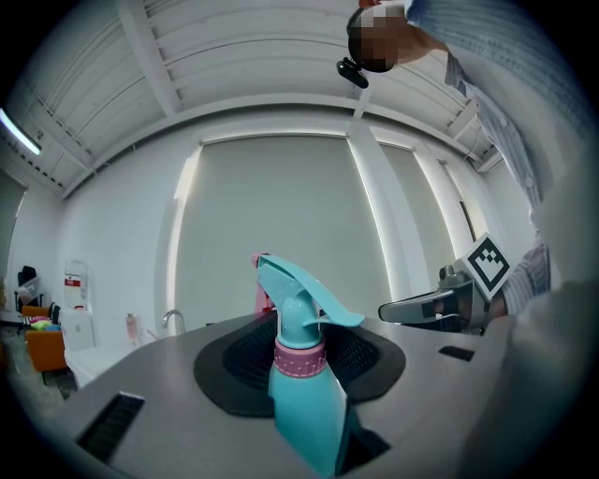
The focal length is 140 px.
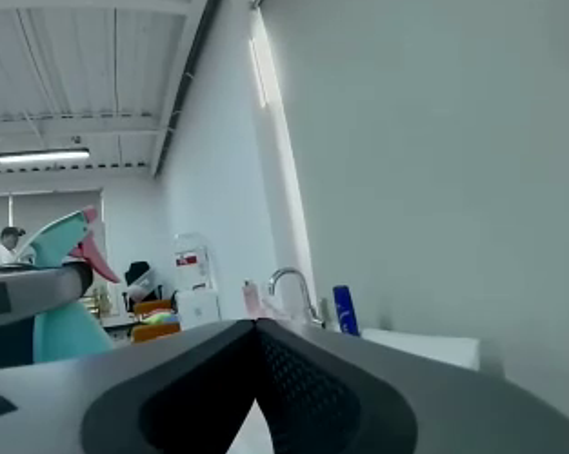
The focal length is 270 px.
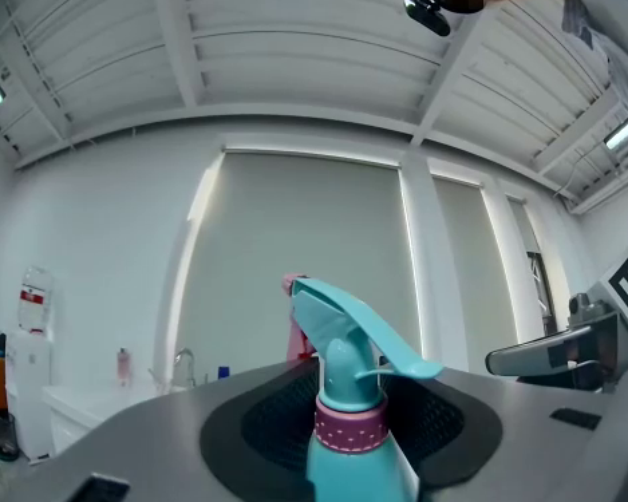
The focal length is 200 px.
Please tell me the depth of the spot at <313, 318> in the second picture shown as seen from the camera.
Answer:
97.2 cm
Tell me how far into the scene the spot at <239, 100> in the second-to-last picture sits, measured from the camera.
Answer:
142.1 cm
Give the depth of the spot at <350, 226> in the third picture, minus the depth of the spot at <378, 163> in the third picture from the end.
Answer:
38.8 cm
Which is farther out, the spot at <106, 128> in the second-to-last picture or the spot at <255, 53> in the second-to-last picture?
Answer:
the spot at <106, 128> in the second-to-last picture
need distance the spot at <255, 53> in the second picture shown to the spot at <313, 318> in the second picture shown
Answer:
137.3 cm
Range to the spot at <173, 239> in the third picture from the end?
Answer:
84.8 cm
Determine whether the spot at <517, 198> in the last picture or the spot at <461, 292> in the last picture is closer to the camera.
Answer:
the spot at <461, 292> in the last picture
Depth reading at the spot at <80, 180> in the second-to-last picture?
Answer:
416.1 cm
